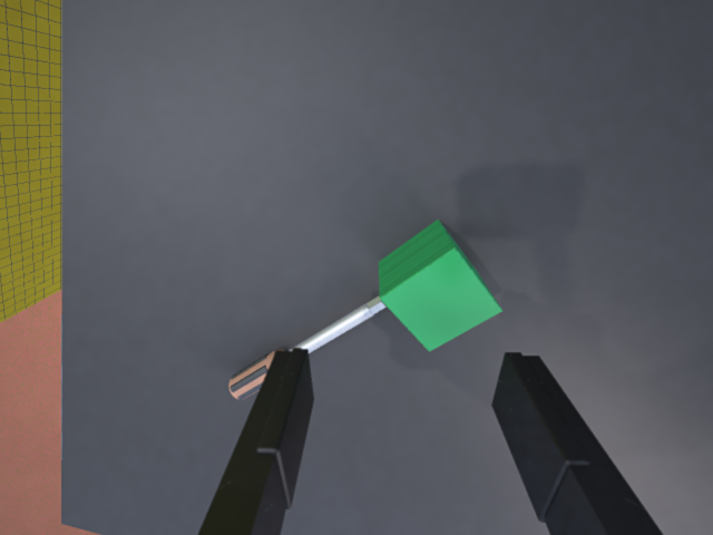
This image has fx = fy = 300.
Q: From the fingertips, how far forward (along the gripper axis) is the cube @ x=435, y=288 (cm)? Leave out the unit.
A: 4.4
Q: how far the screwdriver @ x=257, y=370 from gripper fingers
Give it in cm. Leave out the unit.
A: 13.2
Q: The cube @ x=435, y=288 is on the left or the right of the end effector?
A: right
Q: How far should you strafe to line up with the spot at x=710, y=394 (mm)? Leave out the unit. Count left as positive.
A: -226
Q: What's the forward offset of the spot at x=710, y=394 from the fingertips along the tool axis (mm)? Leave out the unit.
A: 85
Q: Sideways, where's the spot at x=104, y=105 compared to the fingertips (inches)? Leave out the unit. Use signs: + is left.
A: +5.8
